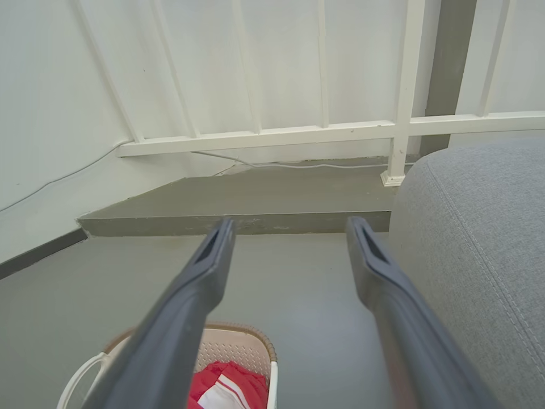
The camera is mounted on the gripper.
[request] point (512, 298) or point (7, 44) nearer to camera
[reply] point (512, 298)
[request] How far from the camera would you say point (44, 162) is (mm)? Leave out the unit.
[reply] 787
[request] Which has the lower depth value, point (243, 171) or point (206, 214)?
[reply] point (206, 214)
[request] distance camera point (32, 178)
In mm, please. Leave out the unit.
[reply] 787
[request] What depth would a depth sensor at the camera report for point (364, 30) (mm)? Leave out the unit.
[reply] 781
